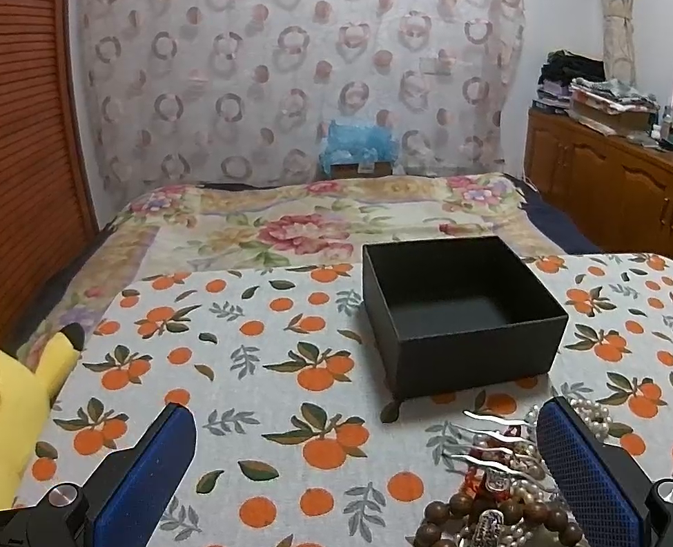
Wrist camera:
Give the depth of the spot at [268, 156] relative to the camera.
2.14 m
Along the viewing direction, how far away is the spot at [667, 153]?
1.30 m
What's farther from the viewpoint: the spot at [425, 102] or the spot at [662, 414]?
the spot at [425, 102]
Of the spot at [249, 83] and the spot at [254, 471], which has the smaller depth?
the spot at [254, 471]
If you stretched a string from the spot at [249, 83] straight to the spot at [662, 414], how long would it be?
2.11 m
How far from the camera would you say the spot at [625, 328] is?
0.33 m
